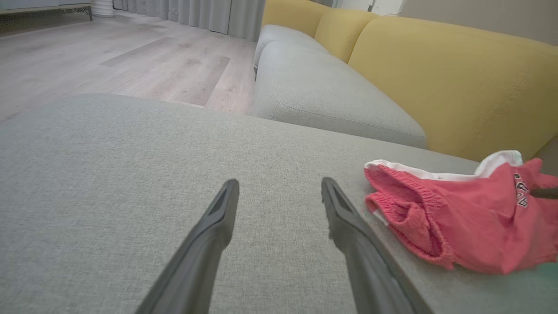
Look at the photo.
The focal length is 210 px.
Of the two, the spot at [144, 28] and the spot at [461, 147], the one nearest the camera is the spot at [461, 147].
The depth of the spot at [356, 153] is 0.36 m.
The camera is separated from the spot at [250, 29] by 3.28 m.
